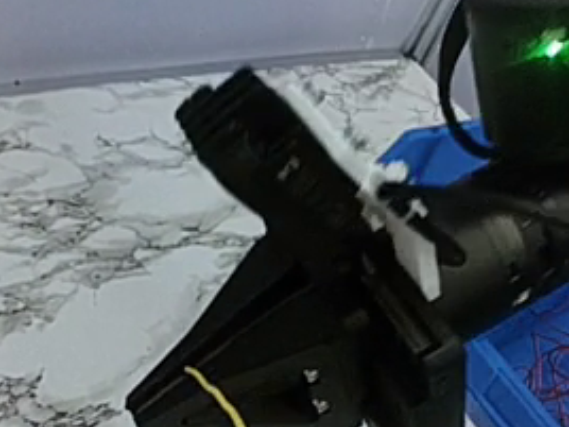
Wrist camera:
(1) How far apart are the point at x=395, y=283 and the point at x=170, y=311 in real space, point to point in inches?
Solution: 12.6 inches.
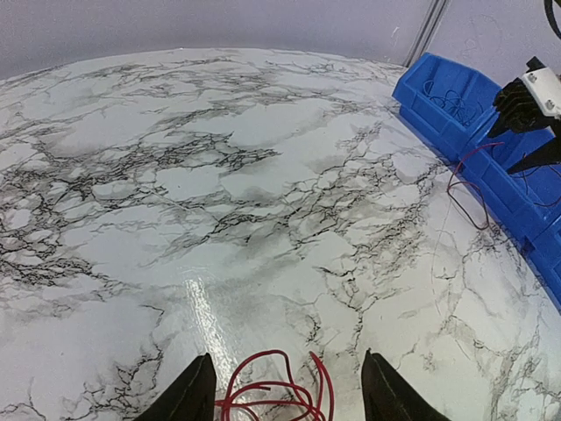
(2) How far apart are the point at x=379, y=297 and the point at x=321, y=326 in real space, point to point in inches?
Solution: 2.2 inches.
